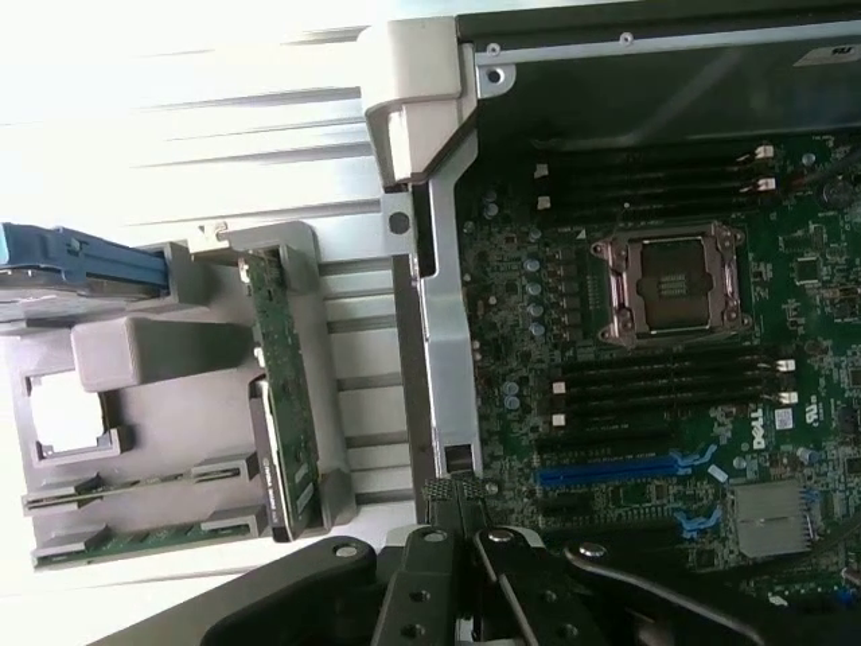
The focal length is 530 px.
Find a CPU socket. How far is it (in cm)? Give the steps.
Position in the image: (674, 276)
Endpoints: (609, 291), (738, 278)
Size in the image = sqrt((738 - 609)^2 + (291 - 278)^2) = 130 px
Physical size ≈ 8.5 cm
Distance from the camera = focal length * physical size / size in the image = 530 * 8.5 / 130 = 34.7 cm
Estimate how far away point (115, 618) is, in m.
0.361
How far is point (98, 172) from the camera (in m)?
0.360
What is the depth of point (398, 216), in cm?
21.0
